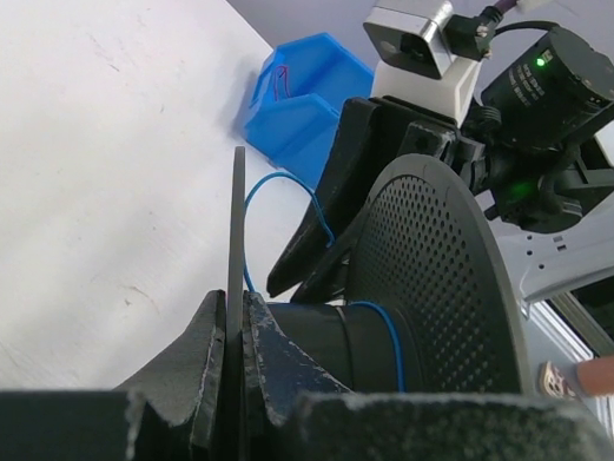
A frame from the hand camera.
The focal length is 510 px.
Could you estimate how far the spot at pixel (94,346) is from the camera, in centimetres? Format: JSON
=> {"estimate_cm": 39.3}
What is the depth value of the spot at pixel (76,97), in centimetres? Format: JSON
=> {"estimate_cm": 49.3}
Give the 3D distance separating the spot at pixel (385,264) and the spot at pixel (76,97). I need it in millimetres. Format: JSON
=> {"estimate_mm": 412}
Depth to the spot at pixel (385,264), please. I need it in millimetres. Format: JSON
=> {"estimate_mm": 214}
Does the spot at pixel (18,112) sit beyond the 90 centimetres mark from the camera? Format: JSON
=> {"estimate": false}
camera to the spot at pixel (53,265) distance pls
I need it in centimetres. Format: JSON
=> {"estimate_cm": 40.0}
